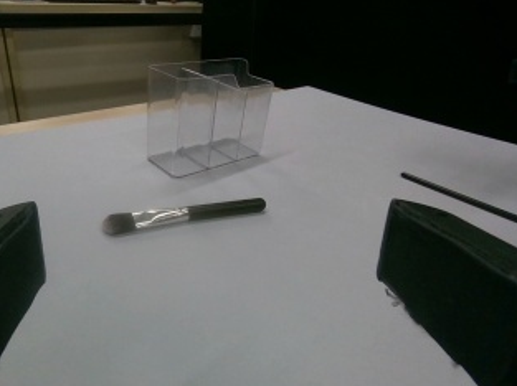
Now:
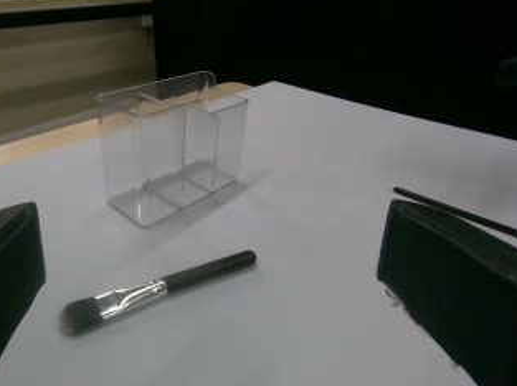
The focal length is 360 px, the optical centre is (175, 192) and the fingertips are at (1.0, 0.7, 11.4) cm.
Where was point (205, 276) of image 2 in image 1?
[221, 211]
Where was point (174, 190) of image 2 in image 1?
[203, 155]
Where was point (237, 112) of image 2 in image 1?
[262, 93]
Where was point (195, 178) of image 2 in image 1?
[222, 149]
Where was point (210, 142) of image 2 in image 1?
[237, 121]
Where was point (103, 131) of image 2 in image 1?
[150, 98]
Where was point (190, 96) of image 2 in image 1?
[225, 79]
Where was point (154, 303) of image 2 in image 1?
[177, 225]
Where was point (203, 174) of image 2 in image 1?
[230, 147]
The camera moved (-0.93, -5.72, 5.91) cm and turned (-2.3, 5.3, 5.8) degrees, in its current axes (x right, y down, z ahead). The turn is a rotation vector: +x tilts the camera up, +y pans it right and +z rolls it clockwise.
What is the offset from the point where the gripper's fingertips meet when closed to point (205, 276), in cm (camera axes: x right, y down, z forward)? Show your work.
Match in image 1: (221, 211)
Lens distortion: small
Without the rotation = (221, 211) rotated by (2.3, -5.3, -5.8) degrees = (188, 193)
Shift in y = 193 - 276 = -83 px
Pixels from centre = 193 - 192 = 1 px
Depth = (focal length × move down - pixels from centre × move ahead) / shift = (360 × (-5.72) - 1 × 5.91) / (-83) = (-2059.2 - 5.91) / (-83) = -2065.11 / (-83) = 24.9 cm
Right of the camera = (x - centre x) × depth / focal length = (205 - 175) × 24.9 / 360 = 2.1 cm
Down from the camera = (y - centre y) × depth / focal length = (276 - 192) × 24.9 / 360 = 5.8 cm
Offset = (right, down, depth) - fingertips = (2.1, 5.8, 24.9) - (1.0, 0.7, 11.4) = (1.1, 5.1, 13.5) cm
Between the fingers? no
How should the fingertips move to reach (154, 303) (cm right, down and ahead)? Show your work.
Match in image 1: (177, 225)
Lens distortion: small
Without the rotation = (177, 225) rotated by (2.3, -5.3, -5.8) degrees = (146, 212)
Shift in y = 212 - 303 = -91 px
Pixels from centre = 212 - 192 = 20 px
Depth = (focal length × move down - pixels from centre × move ahead) / shift = (360 × (-5.72) - 20 × 5.91) / (-91) = (-2059.2 - 118.2) / (-91) = -2177.4 / (-91) = 23.9 cm
Right of the camera = (x - centre x) × depth / focal length = (154 - 175) × 23.9 / 360 = -1.4 cm
Down from the camera = (y - centre y) × depth / focal length = (303 - 192) × 23.9 / 360 = 7.4 cm
Offset = (right, down, depth) - fingertips = (-1.4, 7.4, 23.9) - (1.0, 0.7, 11.4) = (-2.4, 6.7, 12.5) cm
Between the fingers? no
